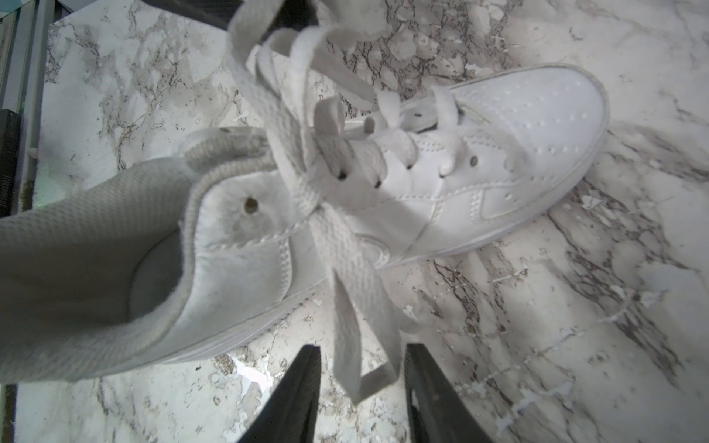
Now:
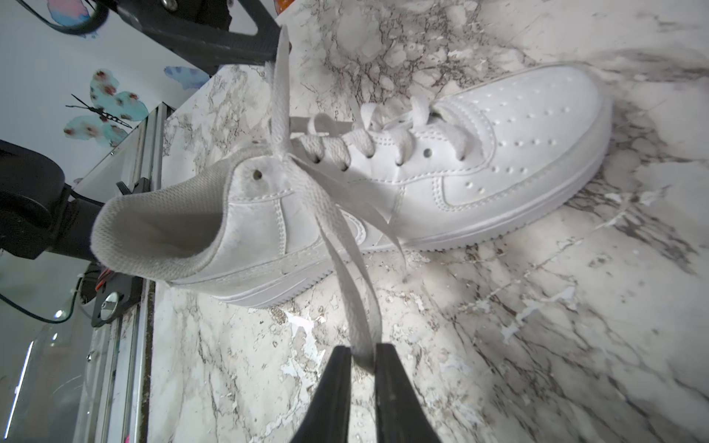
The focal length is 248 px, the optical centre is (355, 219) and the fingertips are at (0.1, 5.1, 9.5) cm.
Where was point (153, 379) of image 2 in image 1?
[19, 427]
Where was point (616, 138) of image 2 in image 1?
[626, 225]
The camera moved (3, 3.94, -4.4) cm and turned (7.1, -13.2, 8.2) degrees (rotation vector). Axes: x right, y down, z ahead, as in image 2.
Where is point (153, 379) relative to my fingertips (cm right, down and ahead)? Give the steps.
Match in image 1: (19, 427)
Lens distortion: small, but non-square pixels can throw off triangulation
Depth ~ 23.5 cm
Right of the camera ~ -19.3 cm
Down from the camera ~ 14.1 cm
From the fingertips = (right, down, depth) - fingertips = (-19.3, 14.1, 23.5) - (0.1, 5.1, 9.5) = (-19.4, 9.0, 14.0) cm
Would the fingertips close on that exact spot? no
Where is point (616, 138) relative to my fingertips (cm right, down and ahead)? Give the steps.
Match in image 1: (626, 225)
Lens distortion: small
Corrected for the turn = (626, 225) rotated by (-7.1, 13.2, -8.2) degrees = (797, 205)
Disparity in x = 797 - 616 = 181 px
Pixels from centre = 797 - 355 = 442 px
Depth = (focal length * move right - pixels from centre * move ahead) / disparity = (248 * 3 - 442 * (-4.4)) / 181 = (744 - (-1944.8)) / 181 = 2688.8 / 181 = 14.9 cm
Right of the camera ~ 15.7 cm
Down from the camera ~ -4.5 cm
From the fingertips = (right, down, depth) - fingertips = (15.7, -4.5, 14.9) - (0.1, 5.1, 9.5) = (15.6, -9.6, 5.4) cm
Would the fingertips close on that exact spot? no
